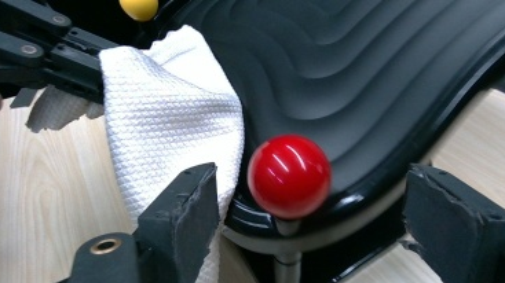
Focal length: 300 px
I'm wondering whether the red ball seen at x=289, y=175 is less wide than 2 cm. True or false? False
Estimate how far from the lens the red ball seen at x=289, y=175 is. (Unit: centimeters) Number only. 10.5
